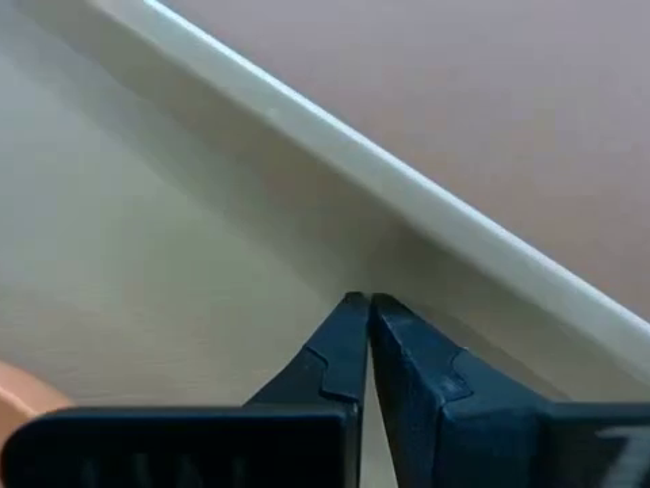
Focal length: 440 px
(1) the spot at 77,145 further than 80 millimetres from cam
(Y/N)
Solution: Y.
(2) The spot at 77,145 is how far from the spot at 126,202? I need it in millimeters. Roughly is fine. Digits only.
Solution: 22
(3) Tell me the distance from the viewpoint to the spot at 641,259. I need it in millimeters. Roughly is fine. Digits only.
Solution: 104
(4) At what distance from the camera does the spot at 175,385 appear? I need it in millimeters. Roughly is fine. Digits only.
Solution: 125
(5) In this picture, how far from the camera is the spot at 132,183? I need it in millimeters. Roughly is fine. Digits only.
Solution: 124
(6) What is the depth value of the spot at 565,220? I need it in millimeters. Roughly is fine. Digits only.
Solution: 107
(7) Estimate depth: the spot at 427,290. I need it in millimeters. Roughly is fine. Digits only.
Solution: 111
(8) How far away from the viewer does the spot at 126,202 sit? I need it in millimeters. Roughly is fine. Digits only.
Solution: 124
